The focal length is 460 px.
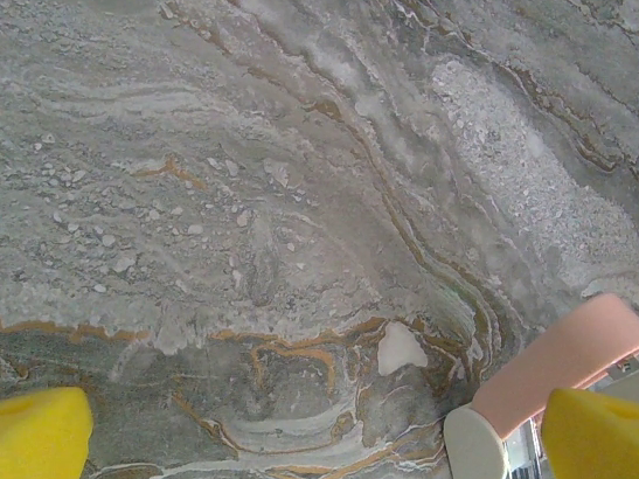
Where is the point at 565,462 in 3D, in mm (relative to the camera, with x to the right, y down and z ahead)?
(46, 42, 86)

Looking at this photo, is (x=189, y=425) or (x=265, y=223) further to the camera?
(x=265, y=223)

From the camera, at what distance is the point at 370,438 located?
152 millimetres

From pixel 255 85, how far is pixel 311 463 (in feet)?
0.409

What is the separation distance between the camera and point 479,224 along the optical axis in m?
0.194

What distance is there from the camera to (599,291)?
223 millimetres

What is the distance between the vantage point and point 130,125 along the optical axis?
135 millimetres

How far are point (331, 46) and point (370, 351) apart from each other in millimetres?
115

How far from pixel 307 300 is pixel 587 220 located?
161 mm

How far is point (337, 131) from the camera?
0.170 m

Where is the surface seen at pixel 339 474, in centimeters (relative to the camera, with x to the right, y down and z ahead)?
(0.6, 7.4, 14.4)

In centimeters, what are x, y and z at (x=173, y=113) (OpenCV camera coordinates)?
(-4.6, -3.9, 14.2)

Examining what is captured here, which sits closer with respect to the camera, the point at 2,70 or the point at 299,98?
the point at 2,70

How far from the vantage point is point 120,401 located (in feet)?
0.393

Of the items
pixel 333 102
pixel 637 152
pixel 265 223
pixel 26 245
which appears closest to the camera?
pixel 26 245

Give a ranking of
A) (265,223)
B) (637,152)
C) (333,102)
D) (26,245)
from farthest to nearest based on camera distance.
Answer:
1. (637,152)
2. (333,102)
3. (265,223)
4. (26,245)

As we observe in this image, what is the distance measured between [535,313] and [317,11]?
0.507ft

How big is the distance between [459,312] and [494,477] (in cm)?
5.8

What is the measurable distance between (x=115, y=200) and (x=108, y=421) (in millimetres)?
60

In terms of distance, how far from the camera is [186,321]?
0.132 m

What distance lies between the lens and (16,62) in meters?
0.124

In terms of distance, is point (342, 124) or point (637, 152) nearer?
point (342, 124)

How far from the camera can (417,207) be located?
180 mm
